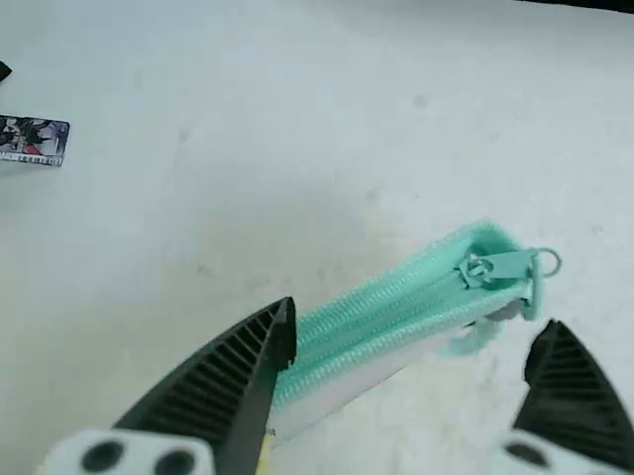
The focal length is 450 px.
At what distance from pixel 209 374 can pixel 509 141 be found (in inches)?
12.91

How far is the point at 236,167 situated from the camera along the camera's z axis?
39.8 cm

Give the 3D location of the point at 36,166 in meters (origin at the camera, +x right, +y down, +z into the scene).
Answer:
(-0.289, -0.070, 0.441)

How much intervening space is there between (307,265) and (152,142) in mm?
198

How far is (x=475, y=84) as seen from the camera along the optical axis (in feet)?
1.232

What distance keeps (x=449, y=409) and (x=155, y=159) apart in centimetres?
32.9

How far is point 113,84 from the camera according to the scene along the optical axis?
0.453 m

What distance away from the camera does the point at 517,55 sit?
0.376 metres

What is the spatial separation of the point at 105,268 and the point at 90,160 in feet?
0.369

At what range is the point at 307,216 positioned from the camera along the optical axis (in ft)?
1.218

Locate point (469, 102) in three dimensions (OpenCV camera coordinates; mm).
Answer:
(116, -113, 372)

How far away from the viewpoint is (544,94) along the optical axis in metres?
0.362

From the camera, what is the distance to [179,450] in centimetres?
7.2

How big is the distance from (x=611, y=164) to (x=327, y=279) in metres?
0.231

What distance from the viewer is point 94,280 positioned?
393 millimetres

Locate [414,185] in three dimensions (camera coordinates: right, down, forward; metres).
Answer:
(0.069, -0.042, 0.361)

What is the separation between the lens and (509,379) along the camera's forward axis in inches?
12.24

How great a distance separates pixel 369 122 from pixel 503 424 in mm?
254
